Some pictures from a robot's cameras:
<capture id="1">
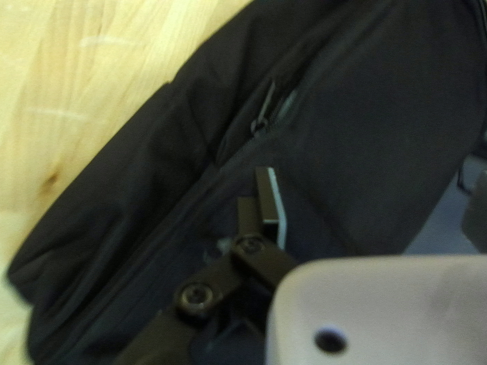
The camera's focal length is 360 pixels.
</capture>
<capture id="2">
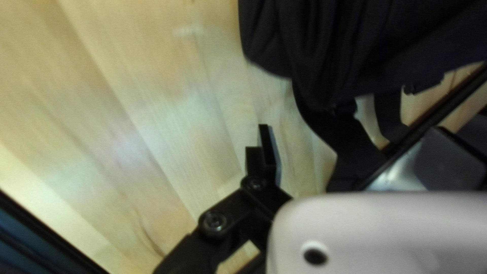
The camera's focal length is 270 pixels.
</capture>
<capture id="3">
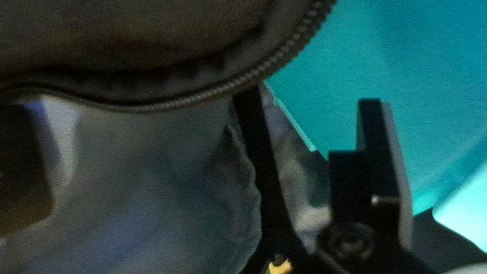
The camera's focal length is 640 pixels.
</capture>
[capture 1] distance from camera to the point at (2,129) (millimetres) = 183
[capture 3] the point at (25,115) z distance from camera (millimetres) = 169
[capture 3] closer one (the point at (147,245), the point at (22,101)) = point at (22,101)
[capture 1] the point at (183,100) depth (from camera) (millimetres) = 225
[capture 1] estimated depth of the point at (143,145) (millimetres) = 217
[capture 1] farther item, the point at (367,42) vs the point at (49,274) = point at (367,42)
